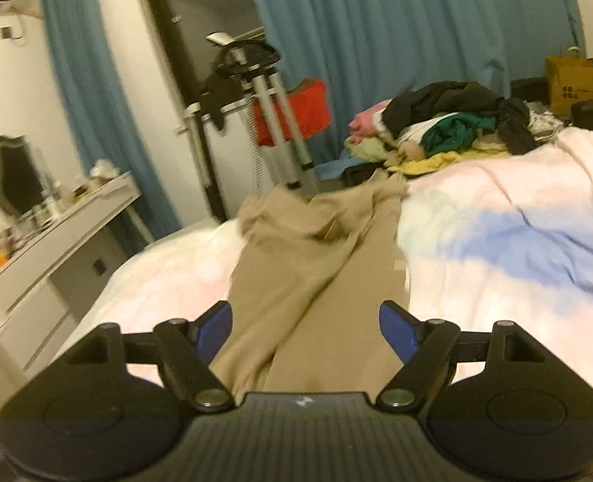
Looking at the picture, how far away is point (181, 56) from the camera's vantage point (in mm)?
1451

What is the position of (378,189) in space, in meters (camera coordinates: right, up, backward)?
(0.123, 0.078, -0.468)

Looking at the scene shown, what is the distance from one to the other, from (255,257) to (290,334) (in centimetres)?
14.5

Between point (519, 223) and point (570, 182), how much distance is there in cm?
14.2

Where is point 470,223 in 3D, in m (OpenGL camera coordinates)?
(0.237, 0.023, -0.388)

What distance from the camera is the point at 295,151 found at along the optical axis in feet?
3.947

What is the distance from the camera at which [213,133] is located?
61.06 inches

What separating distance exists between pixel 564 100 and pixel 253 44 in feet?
4.604

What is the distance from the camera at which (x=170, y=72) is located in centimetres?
147.0

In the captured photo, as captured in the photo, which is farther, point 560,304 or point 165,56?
point 165,56

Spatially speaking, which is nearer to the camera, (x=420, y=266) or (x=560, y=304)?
(x=560, y=304)

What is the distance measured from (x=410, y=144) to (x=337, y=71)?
1.796ft

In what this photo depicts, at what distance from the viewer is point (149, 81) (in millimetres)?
1448

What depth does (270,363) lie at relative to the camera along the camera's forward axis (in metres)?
0.292

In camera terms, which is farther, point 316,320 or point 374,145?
point 374,145

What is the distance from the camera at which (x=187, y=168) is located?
1648 millimetres

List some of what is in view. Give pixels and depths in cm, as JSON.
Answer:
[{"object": "white dresser", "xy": [45, 257], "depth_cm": 97.9}]

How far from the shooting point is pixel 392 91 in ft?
4.291
